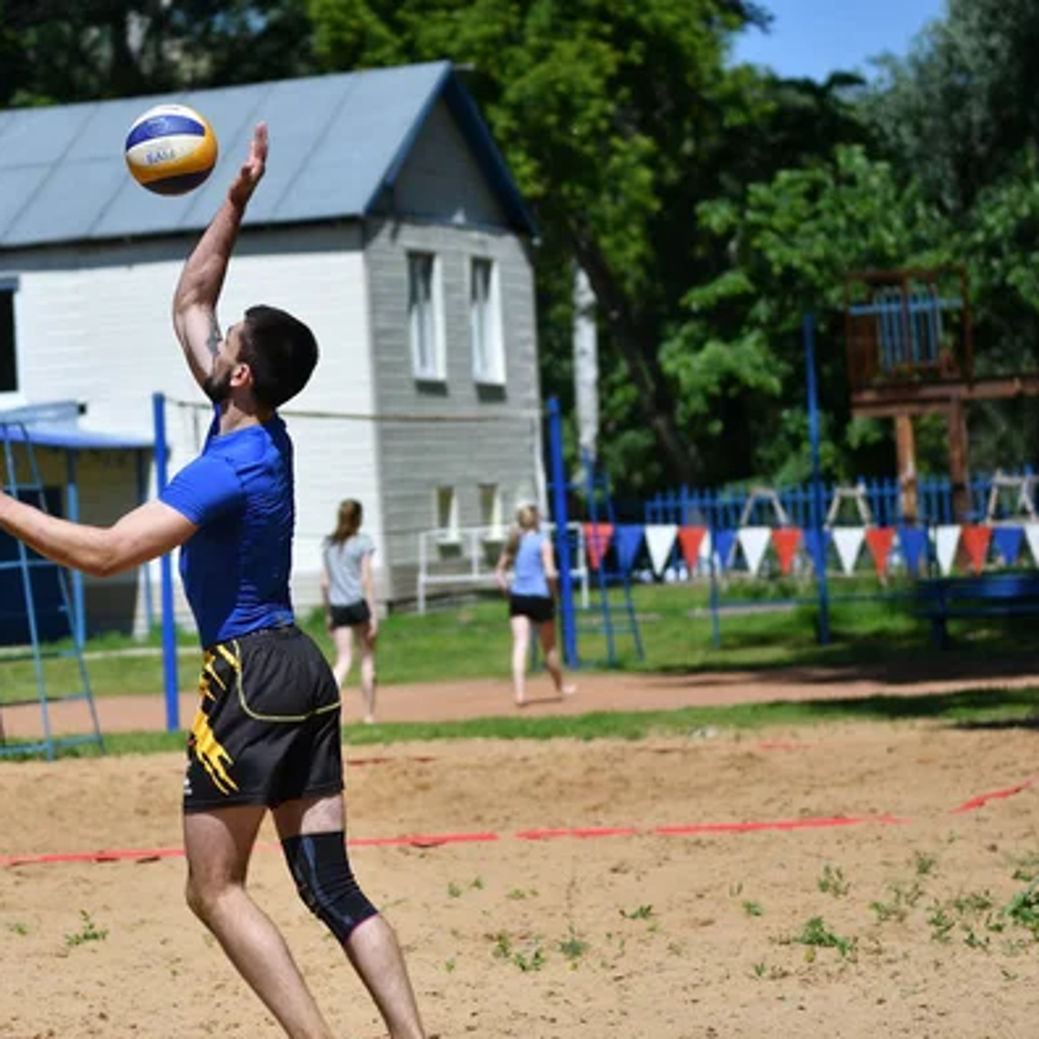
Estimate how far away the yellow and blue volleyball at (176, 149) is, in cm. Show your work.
Opposite edges: (124, 149), (218, 149)
Physical span ~ 29.6 cm
Span in the image = 218 - 124 = 94 px
Focal length ~ 2490 px
Depth = focal length * physical span / span in the image = 2490 * 29.6 / 94 = 784.1 cm
